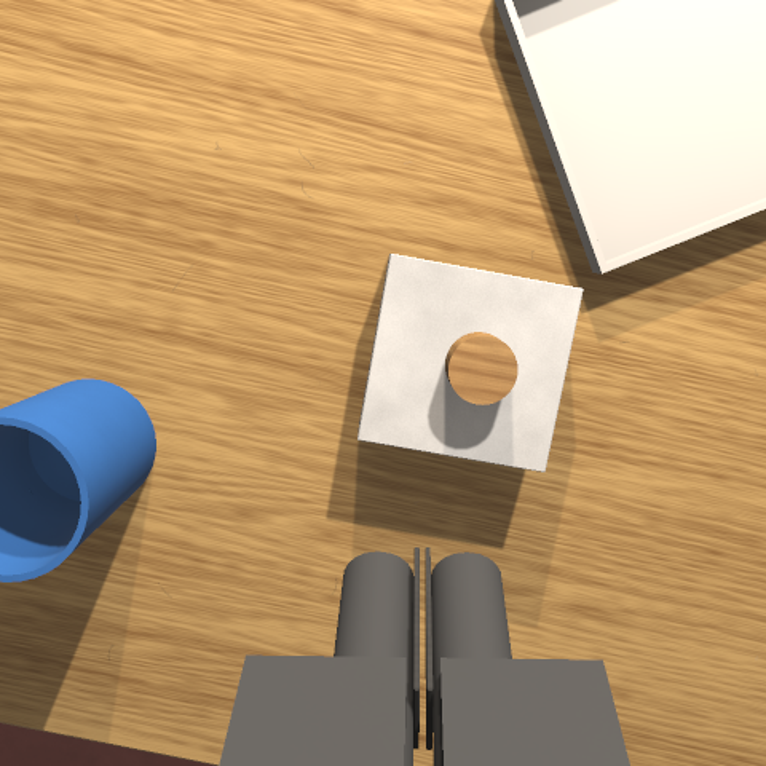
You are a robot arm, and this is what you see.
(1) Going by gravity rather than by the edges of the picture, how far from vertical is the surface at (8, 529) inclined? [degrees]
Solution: around 0°
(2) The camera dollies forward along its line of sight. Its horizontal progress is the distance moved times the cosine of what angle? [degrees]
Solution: around 82°
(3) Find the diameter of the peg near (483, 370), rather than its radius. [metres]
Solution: around 0.03 metres
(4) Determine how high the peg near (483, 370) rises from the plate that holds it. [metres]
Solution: around 0.02 metres
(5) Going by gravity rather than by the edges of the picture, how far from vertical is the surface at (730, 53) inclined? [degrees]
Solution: around 90°
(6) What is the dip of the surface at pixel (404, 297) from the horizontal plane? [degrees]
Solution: around 0°
